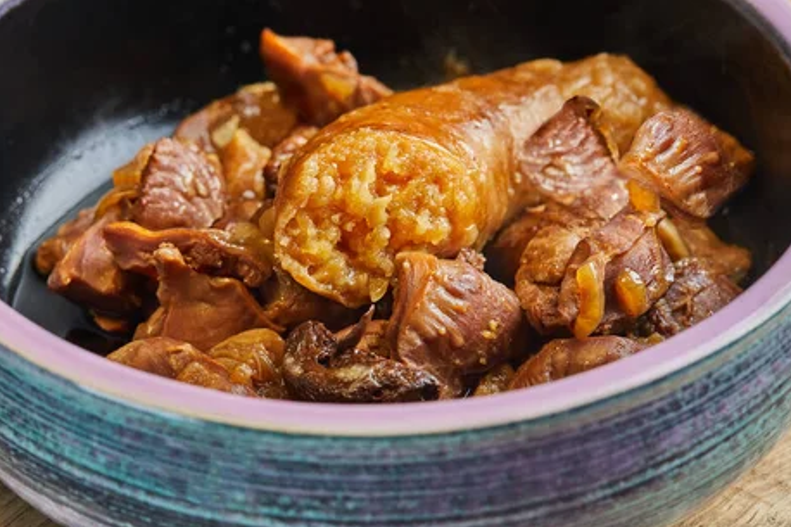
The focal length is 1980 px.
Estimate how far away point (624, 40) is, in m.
0.432
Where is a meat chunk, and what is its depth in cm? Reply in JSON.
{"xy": [196, 249], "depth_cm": 36.4}
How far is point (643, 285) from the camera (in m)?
0.345
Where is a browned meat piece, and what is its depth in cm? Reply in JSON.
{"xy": [410, 178], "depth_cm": 35.4}
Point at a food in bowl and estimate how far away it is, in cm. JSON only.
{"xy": [408, 232], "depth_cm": 35.3}
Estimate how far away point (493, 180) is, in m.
0.368
